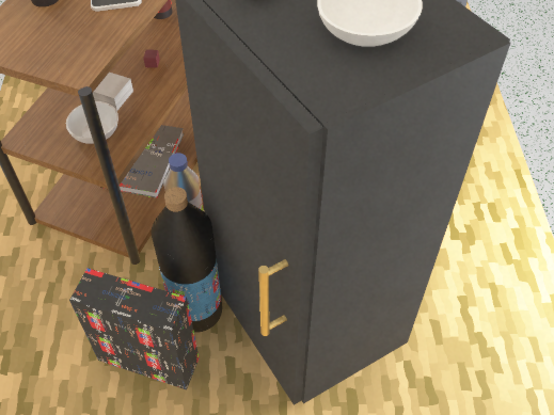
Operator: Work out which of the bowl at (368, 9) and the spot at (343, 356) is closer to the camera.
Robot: the bowl at (368, 9)
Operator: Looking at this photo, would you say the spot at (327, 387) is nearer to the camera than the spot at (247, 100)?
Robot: no
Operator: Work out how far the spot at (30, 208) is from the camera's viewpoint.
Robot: 120.7 cm
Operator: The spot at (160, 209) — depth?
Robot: 124.4 cm
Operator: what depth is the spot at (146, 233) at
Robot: 121.1 cm
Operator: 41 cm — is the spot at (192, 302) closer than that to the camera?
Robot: no
